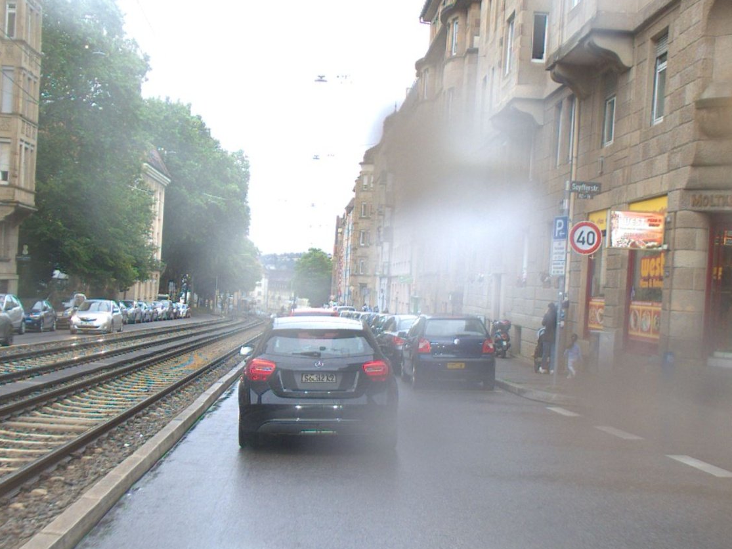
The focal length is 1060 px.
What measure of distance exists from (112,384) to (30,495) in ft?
39.3

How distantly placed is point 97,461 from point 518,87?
78.2 feet

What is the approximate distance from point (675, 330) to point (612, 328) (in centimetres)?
404

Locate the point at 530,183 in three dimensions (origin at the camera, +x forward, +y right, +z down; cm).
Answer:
(3392, 523, -274)

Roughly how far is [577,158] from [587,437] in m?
15.9

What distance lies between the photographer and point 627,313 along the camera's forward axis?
23324 millimetres

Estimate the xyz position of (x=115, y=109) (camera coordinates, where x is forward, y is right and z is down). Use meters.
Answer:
(68.44, -16.20, -10.14)

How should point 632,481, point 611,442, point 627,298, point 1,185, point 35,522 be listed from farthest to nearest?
point 1,185, point 627,298, point 611,442, point 632,481, point 35,522

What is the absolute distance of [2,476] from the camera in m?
9.53

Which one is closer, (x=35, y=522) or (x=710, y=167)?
(x=35, y=522)

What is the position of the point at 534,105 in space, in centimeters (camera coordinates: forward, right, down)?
(3215, 507, -484)

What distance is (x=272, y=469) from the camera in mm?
10598

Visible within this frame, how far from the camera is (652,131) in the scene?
22.0 meters

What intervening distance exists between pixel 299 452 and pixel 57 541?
5.05m

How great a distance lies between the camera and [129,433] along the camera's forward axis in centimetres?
1258

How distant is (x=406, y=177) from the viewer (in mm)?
78649

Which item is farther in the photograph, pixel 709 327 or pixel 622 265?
pixel 622 265

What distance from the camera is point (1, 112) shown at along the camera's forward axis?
53859mm

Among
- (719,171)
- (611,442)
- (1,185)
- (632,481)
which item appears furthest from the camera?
(1,185)

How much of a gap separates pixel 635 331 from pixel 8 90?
4083cm

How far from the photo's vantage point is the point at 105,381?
19.8 m

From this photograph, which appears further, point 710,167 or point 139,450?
point 710,167

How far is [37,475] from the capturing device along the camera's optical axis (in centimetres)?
909
